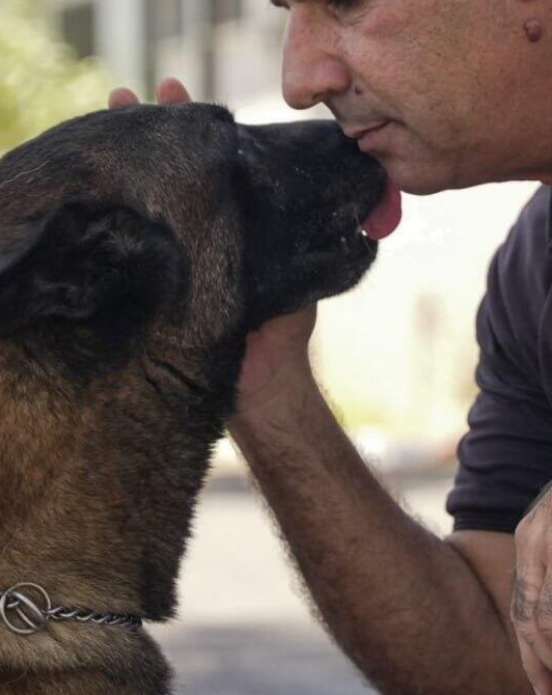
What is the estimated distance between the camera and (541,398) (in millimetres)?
3315

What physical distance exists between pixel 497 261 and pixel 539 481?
43 centimetres

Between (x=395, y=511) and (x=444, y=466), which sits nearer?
(x=395, y=511)

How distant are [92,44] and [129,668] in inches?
692

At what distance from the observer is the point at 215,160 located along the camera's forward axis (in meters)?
3.13

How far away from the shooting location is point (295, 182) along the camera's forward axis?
125 inches

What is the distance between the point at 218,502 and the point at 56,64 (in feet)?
17.9

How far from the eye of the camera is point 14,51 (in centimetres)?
1448

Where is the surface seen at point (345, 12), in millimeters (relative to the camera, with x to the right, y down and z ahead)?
(114, -555, 3014)

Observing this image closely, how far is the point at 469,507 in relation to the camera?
10.9 feet

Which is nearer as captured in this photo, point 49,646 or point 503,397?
point 49,646

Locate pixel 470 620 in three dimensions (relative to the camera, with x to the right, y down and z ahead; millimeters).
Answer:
(341, 479, 3178)

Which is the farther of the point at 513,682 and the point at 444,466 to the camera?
the point at 444,466

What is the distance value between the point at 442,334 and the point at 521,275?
410 inches

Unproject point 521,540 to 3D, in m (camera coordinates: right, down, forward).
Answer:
(0.34, 0.27, 2.53)

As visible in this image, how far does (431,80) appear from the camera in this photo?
117 inches

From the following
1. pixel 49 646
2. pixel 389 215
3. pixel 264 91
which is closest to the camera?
pixel 49 646

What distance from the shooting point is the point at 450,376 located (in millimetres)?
13501

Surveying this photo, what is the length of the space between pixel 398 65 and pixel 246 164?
1.13 ft

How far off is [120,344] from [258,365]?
0.36 metres

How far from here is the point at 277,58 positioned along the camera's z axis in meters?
15.9

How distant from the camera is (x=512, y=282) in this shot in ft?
11.0

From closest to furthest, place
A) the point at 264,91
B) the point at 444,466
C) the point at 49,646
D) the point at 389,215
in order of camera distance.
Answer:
the point at 49,646, the point at 389,215, the point at 444,466, the point at 264,91
